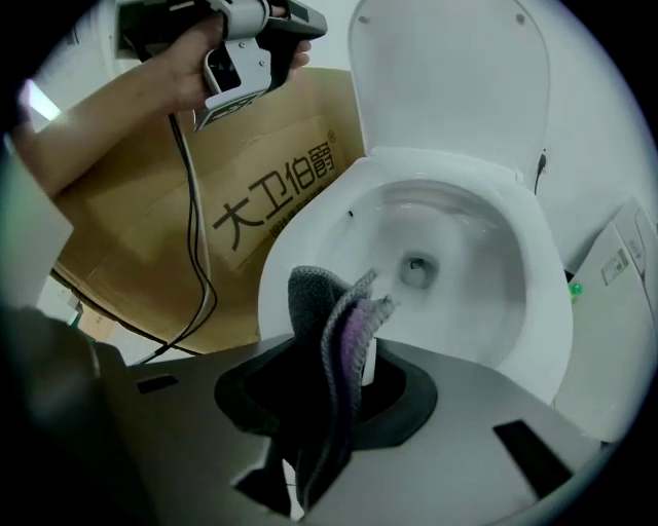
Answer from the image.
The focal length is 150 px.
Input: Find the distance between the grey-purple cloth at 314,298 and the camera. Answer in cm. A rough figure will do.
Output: 9
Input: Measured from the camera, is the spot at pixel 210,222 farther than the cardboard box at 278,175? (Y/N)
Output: N
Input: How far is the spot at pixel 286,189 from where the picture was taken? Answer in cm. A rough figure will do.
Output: 31
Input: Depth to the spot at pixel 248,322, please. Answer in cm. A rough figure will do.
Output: 33
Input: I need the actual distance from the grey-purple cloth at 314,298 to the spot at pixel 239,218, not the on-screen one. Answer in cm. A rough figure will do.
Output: 25
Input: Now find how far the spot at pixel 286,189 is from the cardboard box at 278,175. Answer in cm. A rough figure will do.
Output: 4
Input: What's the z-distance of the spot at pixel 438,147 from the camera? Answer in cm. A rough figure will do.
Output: 22
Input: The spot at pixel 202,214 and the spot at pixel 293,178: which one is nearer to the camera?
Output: spot at pixel 202,214
